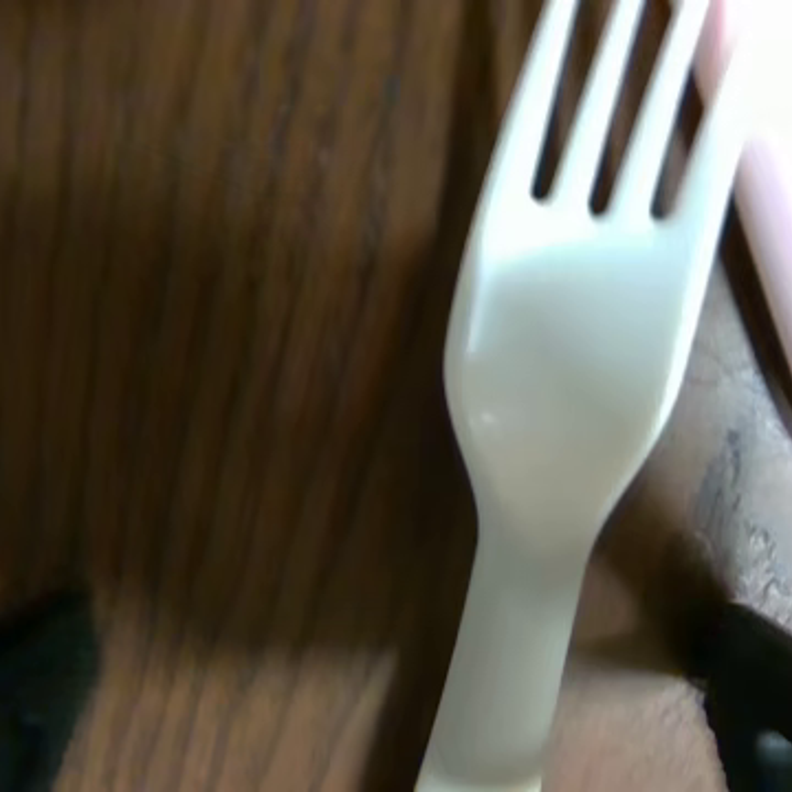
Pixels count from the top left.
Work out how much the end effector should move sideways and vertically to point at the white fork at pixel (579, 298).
Right by 20 mm and up by 48 mm

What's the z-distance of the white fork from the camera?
About 77 mm

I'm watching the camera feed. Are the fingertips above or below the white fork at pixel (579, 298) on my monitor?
Below

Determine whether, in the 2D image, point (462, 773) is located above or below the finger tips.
Below

